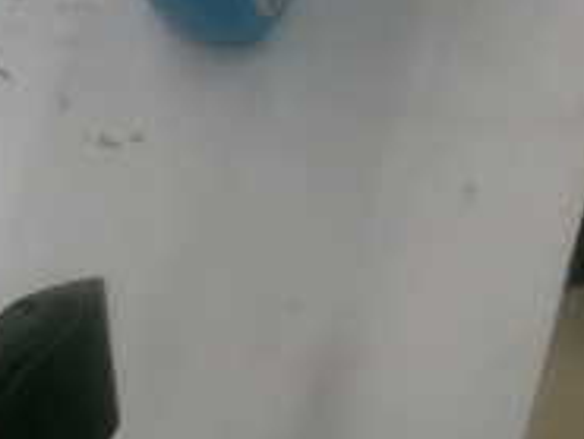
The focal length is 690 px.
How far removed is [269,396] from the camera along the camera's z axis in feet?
0.755

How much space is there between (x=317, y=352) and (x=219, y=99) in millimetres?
93

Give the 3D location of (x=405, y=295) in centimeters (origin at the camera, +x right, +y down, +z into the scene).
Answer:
(3.9, 2.6, 23.2)

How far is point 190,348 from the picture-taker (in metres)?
0.233

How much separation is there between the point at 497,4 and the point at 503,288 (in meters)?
0.099

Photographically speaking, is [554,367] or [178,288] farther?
[554,367]

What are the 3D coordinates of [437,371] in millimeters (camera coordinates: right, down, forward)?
(49, 52, 229)

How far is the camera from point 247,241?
23.6 centimetres

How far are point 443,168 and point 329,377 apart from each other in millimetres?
81

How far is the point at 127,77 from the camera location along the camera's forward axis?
9.58 inches

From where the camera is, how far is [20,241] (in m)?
0.239

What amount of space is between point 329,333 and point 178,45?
0.112 m

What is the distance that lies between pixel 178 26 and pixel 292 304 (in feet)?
0.324

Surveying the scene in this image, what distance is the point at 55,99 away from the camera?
243 millimetres

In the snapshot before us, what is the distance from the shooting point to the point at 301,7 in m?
0.244

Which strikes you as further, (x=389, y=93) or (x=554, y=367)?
(x=554, y=367)

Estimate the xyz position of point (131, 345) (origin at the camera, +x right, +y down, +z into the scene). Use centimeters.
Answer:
(-5.5, 4.3, 23.4)

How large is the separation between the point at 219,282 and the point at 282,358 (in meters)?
0.034

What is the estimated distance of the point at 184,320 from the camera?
0.234 m

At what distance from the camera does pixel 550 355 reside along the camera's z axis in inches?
13.99

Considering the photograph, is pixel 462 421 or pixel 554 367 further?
pixel 554 367
